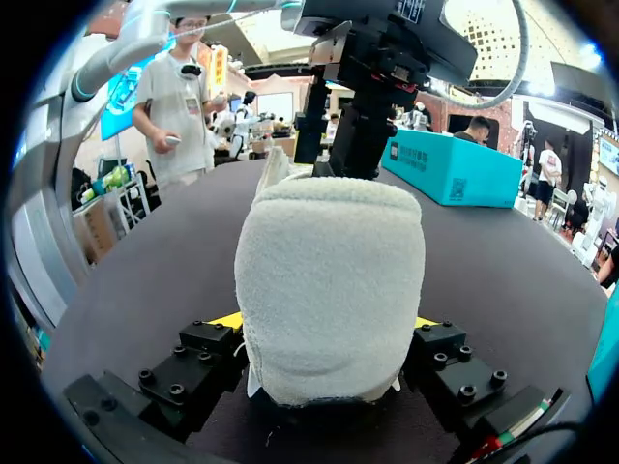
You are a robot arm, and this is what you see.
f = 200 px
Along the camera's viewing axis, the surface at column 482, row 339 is 0.115 m out.
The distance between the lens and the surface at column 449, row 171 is 0.321 m.
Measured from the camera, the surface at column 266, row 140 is 2.284 m away.
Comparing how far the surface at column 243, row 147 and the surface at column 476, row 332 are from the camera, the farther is the surface at column 243, row 147.
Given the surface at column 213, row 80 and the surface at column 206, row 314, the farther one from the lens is the surface at column 213, row 80.
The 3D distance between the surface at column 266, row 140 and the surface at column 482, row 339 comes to 2.671 m.
